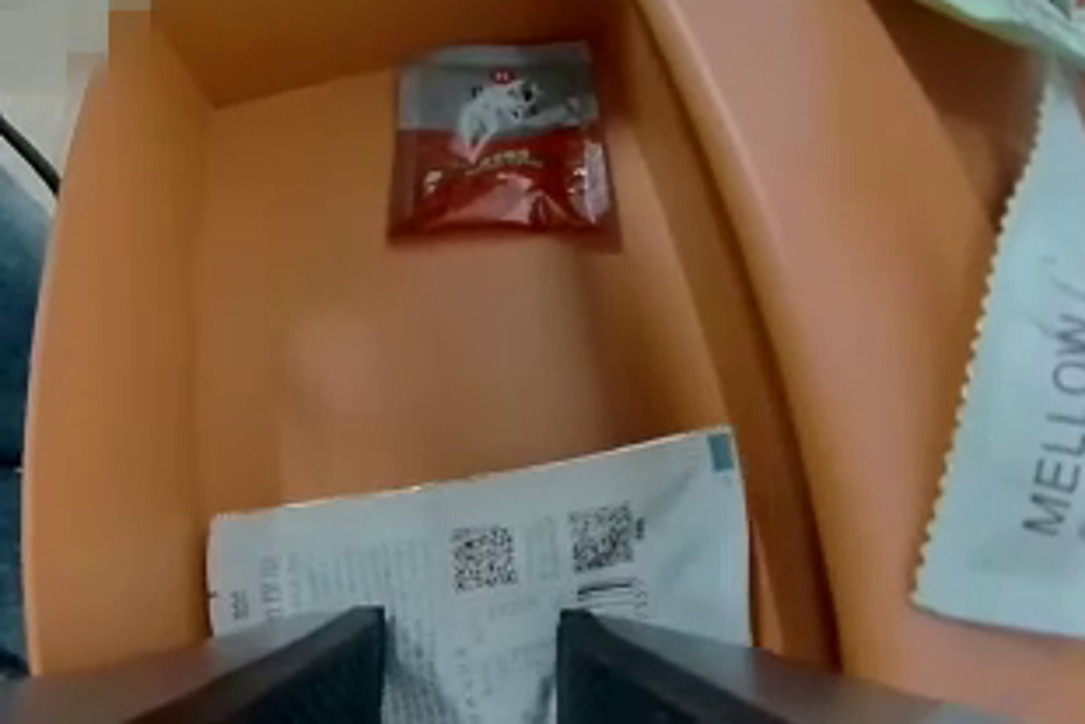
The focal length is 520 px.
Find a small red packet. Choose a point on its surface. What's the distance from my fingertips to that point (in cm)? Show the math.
Where the fingertips would meet: pixel (451, 604), depth ≈ 10.7 cm
Small red packet: pixel (505, 145), depth ≈ 14.1 cm
Ahead = object depth - fingertip depth = 14.1 - 10.7 = 3.4 cm
Right of the fingertips ≈ 1.3 cm
Down from the fingertips ≈ -11.2 cm
Distance = sqrt(ahead^2 + right^2 + down^2) = sqrt(3.4^2 + 1.3^2 + (-11.2)^2) = 11.8 cm
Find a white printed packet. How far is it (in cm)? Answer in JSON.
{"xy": [474, 557], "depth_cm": 10.8}
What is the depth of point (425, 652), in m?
0.10
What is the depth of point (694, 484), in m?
0.11
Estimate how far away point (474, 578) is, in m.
0.11
